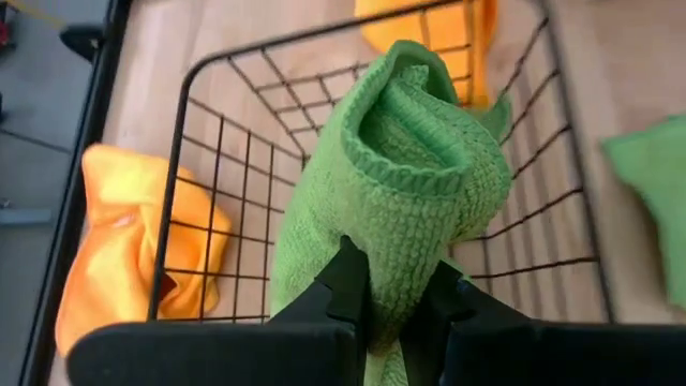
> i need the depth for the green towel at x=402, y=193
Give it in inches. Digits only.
2.6
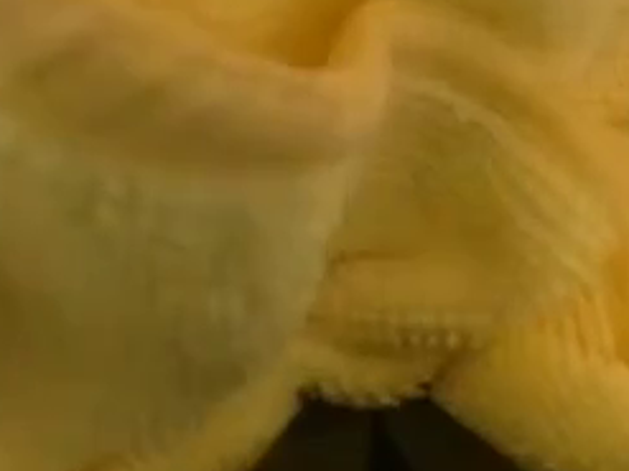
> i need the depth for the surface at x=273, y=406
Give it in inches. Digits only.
3.6
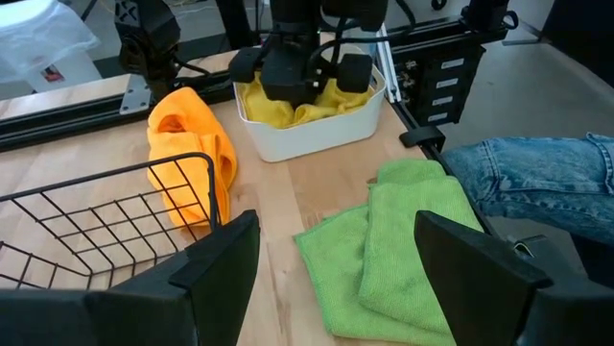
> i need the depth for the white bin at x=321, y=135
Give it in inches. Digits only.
16.5
